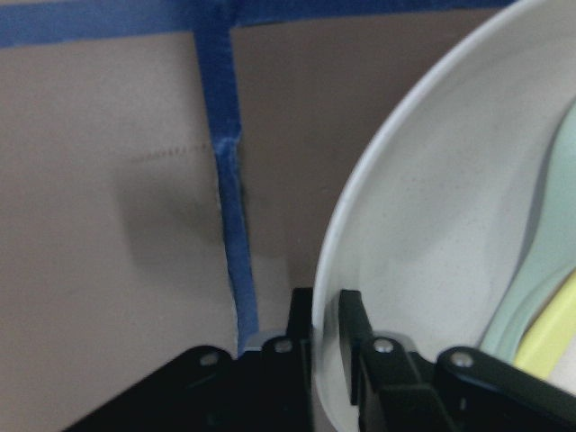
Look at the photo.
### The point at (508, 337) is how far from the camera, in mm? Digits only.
188

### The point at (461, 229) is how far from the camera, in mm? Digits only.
163

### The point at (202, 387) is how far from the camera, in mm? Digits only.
97

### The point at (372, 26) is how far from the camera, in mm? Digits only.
126

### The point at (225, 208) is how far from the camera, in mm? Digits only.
144

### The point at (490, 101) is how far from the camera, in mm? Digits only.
140

